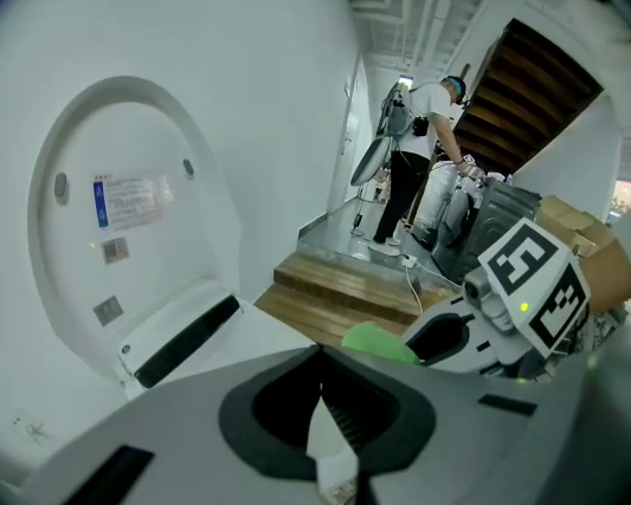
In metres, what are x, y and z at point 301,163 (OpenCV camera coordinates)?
(-0.094, -0.591, 1.121)

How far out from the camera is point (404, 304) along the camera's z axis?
1.052 m

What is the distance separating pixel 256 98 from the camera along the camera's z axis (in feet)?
1.808

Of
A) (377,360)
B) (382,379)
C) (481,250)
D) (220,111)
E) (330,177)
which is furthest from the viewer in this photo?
(330,177)

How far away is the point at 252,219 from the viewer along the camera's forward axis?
2.689ft

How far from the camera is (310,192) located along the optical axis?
1.449m

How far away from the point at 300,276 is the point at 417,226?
5.909 feet

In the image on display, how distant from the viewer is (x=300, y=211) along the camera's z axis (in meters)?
1.340

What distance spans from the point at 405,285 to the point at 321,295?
63.4 cm

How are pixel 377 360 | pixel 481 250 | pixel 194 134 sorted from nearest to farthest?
pixel 377 360 → pixel 194 134 → pixel 481 250

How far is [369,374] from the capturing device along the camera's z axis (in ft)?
0.220

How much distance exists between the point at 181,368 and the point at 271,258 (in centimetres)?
87.5

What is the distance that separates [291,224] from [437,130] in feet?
3.897

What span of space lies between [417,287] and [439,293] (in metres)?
0.162

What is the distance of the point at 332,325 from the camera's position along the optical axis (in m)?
0.952

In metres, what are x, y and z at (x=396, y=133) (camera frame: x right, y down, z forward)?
(0.560, -0.841, 1.062)

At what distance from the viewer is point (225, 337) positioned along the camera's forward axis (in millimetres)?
385

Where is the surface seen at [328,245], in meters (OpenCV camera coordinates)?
(0.109, -0.059, 1.483)

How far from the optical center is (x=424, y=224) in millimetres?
1964

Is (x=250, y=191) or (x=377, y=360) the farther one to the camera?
(x=250, y=191)

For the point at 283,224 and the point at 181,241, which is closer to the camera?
the point at 181,241

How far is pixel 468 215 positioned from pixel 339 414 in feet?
5.151

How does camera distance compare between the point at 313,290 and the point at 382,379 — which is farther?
the point at 313,290
